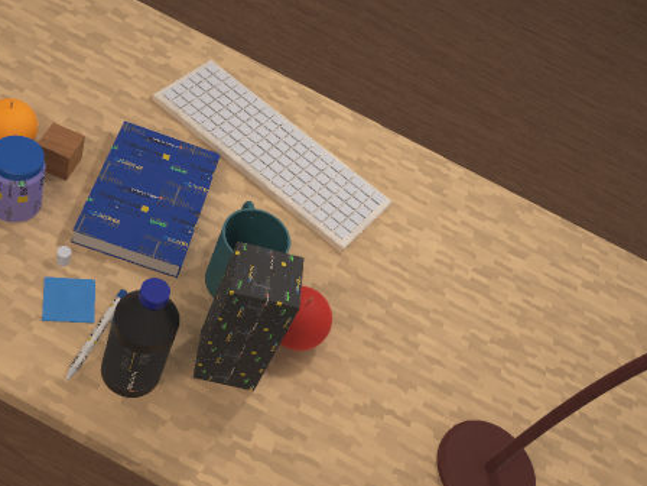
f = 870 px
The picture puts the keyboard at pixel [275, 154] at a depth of 1240 mm.
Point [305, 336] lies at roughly 1026 mm from the camera.
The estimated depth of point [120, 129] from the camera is 1163 mm.
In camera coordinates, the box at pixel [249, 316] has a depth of 898 mm.
